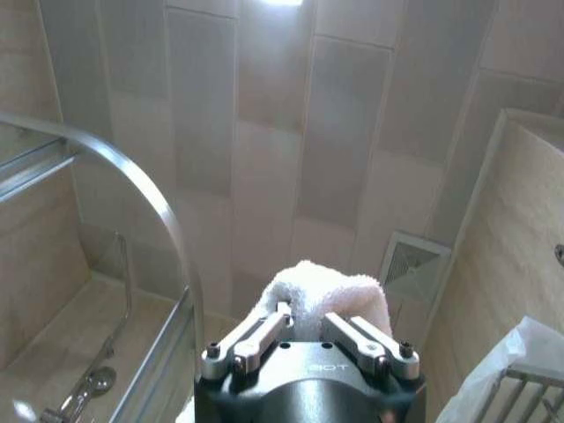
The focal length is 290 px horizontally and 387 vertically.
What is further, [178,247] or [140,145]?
[140,145]

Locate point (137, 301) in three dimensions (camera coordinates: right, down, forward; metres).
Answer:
(-0.867, 0.377, 1.664)

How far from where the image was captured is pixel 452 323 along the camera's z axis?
1.241 metres

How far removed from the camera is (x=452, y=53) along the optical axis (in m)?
1.022

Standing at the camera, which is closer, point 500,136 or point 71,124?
point 500,136

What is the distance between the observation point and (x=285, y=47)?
3.648 ft

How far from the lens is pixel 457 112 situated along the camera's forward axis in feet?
3.561

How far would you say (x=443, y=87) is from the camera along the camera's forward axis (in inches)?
41.96

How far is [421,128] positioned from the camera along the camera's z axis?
1129 millimetres

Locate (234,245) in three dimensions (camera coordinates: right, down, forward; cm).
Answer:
(-26.0, 11.4, 147.8)

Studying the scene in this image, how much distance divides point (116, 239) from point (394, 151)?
48.23 inches

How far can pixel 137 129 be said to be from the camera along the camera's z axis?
1343mm

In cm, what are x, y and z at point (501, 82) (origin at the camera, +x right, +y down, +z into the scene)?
(78.2, -36.1, 102.6)

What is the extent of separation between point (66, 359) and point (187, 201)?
0.803 m

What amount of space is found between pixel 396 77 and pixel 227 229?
0.919 metres

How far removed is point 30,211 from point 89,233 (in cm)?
32.9

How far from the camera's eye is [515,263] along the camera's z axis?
0.911 metres

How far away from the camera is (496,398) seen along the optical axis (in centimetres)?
65.7

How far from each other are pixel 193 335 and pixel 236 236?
41.3cm

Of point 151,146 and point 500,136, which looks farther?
point 151,146

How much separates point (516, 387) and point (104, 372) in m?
1.551
